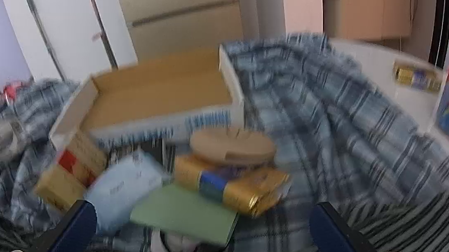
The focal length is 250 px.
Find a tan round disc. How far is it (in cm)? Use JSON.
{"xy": [233, 145], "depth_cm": 22.1}
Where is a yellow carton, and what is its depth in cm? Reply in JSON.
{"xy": [74, 170], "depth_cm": 23.2}
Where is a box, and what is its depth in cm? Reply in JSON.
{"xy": [156, 98], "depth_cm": 39.1}
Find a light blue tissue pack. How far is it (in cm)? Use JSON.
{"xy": [125, 184], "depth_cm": 21.3}
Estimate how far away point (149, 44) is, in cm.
112.4
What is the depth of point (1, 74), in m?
2.470
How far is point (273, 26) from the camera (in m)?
1.384
